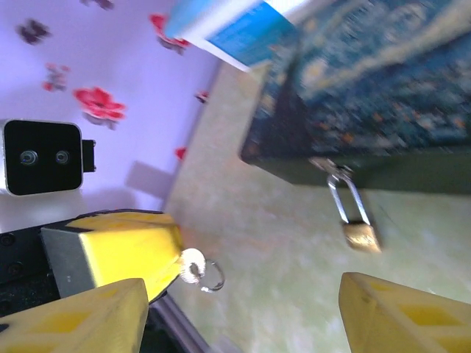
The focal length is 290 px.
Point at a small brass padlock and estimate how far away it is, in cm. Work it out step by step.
Pixel: (358, 233)
Opposite edges: (338, 172), (366, 251)
Size in the image = sqrt((366 - 338)**2 + (251 - 172)**2) = 84 px
True size ~ 7.5 cm
Depth = focal length * true size / size in the image = 290 * 7.5 / 84 = 25.9 cm
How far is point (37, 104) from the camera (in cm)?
62.3
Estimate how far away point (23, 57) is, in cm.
60.7
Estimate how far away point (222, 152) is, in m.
0.564
